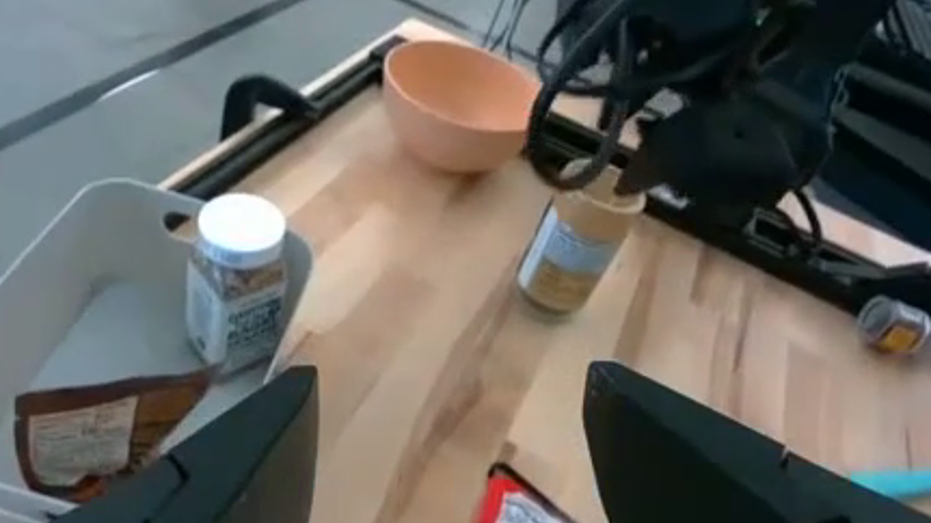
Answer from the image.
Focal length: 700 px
Which way, left or right, should the small bottle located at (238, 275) be dragged across the image to reach the white bin located at (74, 325)? left
In the camera frame, which vertical direction should the end effector take to move toward the brown packet: up or down? down
If the white bin located at (74, 325) had to go to where the brown packet located at (93, 428) is, what would the move be in the camera's left/right, up/down and forward/back directions? Round it. right by 7cm, then down by 3cm, then back by 14cm
To put the small bottle at the brown packet, which way in the frame must it move? Answer with up or down. down
